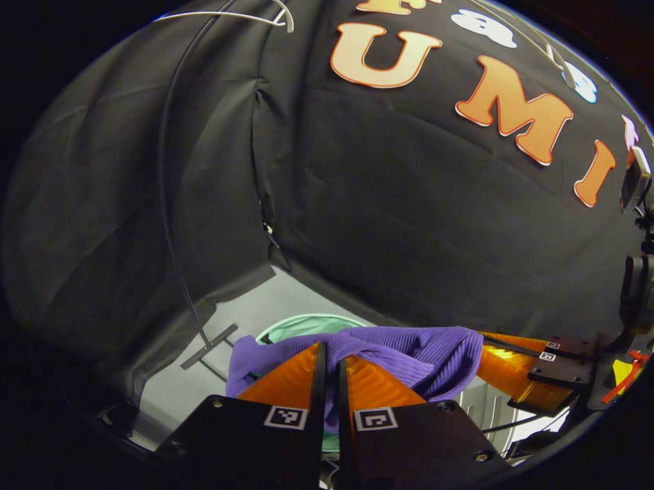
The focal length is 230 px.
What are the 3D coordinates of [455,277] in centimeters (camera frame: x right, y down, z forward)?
(44.7, 12.8, 69.9)

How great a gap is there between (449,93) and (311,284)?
35.15 inches

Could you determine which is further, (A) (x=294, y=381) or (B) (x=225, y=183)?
(B) (x=225, y=183)

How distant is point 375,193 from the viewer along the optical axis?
26.26 inches

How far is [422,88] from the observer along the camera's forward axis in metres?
0.434

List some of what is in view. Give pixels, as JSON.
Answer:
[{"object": "purple garment", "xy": [411, 353]}]

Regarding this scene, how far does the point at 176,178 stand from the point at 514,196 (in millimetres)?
965

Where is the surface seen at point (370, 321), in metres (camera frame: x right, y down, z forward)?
(0.170, 0.343, 0.847)

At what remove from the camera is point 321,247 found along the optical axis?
2.831ft

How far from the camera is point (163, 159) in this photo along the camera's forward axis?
0.841ft

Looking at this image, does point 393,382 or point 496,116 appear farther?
point 496,116

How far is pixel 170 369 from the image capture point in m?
0.517

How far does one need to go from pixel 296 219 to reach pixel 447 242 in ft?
1.761

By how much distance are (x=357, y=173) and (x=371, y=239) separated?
0.837 feet

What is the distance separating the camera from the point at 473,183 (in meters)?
0.525

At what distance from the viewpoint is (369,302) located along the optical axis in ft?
3.023

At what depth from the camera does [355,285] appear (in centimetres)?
89.5

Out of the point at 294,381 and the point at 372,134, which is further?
the point at 372,134
